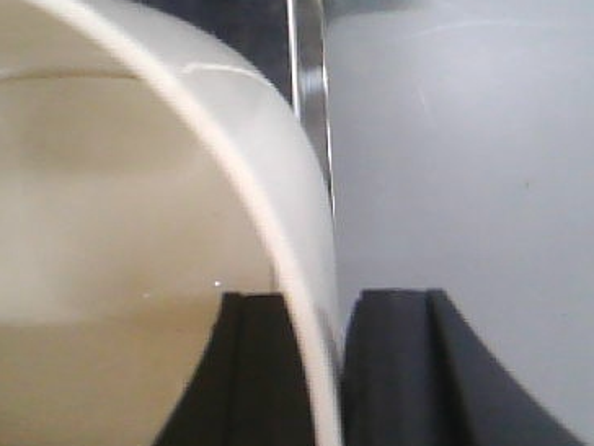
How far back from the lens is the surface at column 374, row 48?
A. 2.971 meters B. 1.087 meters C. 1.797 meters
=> B
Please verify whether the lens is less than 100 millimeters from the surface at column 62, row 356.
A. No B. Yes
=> A
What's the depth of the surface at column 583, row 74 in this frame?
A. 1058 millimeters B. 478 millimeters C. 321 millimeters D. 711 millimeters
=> A
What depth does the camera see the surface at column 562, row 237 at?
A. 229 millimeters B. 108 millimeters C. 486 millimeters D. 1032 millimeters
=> D
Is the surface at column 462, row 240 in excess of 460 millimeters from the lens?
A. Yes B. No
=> A
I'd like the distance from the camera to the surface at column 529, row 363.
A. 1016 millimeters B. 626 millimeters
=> A
